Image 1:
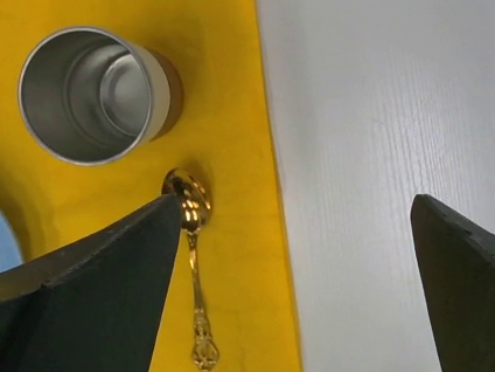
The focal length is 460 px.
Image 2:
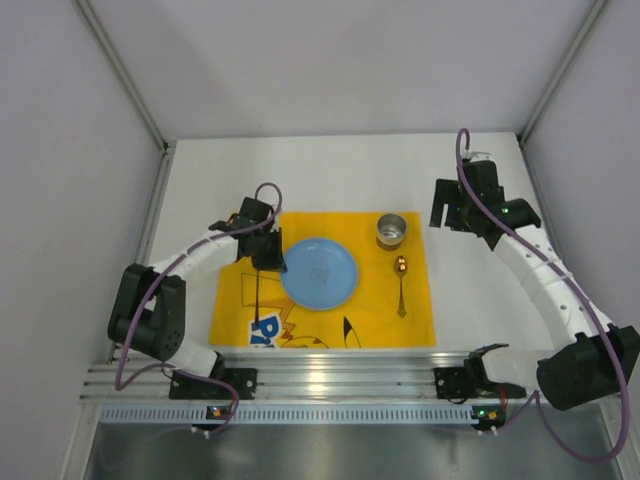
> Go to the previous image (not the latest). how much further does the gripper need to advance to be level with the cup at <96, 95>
6.0 inches
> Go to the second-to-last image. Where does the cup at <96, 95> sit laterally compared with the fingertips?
5.7 inches to the left
